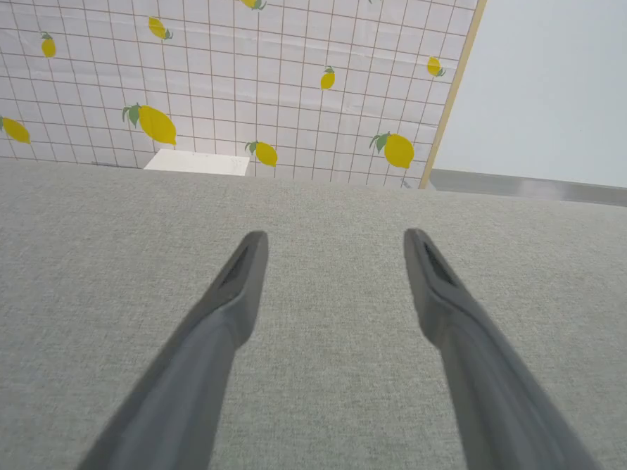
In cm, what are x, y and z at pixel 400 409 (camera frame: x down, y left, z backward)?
(9.3, -4.7, -18.7)

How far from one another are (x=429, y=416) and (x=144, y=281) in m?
0.195

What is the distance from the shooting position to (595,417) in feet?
0.636

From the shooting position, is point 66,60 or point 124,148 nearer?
point 66,60

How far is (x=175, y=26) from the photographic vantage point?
660 millimetres

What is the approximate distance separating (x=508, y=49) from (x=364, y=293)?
951 millimetres

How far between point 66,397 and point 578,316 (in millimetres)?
332

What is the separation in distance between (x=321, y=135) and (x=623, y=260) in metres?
0.617

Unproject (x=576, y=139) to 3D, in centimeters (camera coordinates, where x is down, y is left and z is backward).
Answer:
(-30.0, -83.0, -104.0)

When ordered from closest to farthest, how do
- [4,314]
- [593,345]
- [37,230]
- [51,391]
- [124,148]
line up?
[51,391], [4,314], [593,345], [37,230], [124,148]

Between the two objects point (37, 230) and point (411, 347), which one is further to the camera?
point (37, 230)

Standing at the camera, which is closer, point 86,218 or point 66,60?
point 86,218

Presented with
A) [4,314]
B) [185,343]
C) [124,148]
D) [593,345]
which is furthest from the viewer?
[124,148]

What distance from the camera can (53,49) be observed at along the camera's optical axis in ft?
2.226

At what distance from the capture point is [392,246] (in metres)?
0.300

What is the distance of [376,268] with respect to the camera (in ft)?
0.898

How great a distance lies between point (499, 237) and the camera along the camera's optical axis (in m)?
0.332

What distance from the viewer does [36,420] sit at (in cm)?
16.4

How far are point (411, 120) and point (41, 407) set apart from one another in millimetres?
795

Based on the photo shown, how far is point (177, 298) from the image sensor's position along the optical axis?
0.229 m

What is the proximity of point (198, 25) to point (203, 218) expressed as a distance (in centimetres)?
55.1

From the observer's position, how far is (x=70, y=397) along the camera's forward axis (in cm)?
17.3

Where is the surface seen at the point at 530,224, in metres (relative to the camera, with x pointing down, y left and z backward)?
(-0.012, -0.231, -0.361)
